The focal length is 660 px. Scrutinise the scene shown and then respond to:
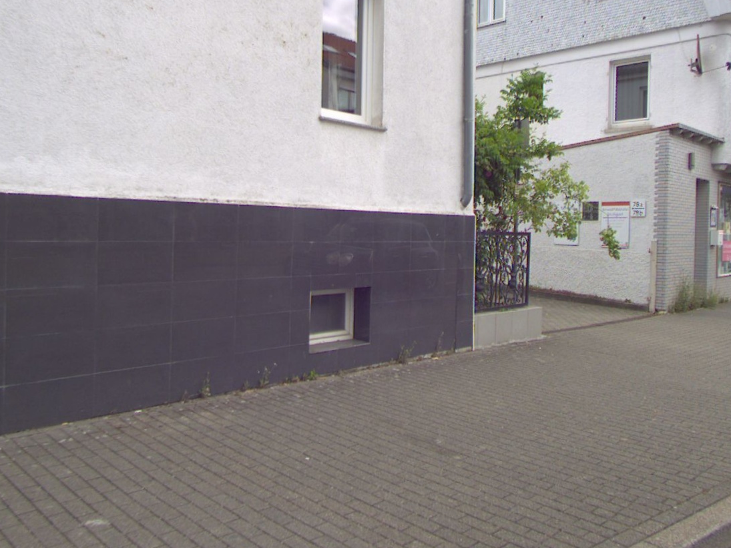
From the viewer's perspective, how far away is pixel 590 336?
371 inches

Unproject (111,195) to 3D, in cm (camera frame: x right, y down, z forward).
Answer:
(-180, -54, 458)

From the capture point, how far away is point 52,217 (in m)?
4.28

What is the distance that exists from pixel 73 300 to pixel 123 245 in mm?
507

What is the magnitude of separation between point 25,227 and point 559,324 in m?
8.46

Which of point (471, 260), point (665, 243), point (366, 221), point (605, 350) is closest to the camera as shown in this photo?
point (366, 221)

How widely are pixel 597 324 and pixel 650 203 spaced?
3581 millimetres

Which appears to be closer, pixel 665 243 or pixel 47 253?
pixel 47 253

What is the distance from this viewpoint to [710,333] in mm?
10302

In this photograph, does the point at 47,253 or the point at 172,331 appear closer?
the point at 47,253

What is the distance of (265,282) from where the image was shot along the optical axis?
222 inches

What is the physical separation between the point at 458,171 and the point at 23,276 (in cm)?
491

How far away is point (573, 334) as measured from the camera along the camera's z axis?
9510 mm

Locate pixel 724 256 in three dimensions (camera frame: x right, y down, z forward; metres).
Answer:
(7.96, -0.39, 15.20)

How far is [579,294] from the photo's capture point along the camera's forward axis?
14.2 m

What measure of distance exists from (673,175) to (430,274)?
7.61 m

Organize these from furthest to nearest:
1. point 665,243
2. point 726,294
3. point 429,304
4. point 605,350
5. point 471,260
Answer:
point 726,294
point 665,243
point 471,260
point 605,350
point 429,304

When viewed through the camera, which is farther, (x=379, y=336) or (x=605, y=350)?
(x=605, y=350)

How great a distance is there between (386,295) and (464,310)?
1.36 meters

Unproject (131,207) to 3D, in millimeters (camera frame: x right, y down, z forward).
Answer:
(-1694, -465, 4681)

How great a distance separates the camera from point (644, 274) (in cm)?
1321

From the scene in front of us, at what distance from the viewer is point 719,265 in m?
15.0

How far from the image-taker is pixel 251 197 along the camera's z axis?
5527 millimetres
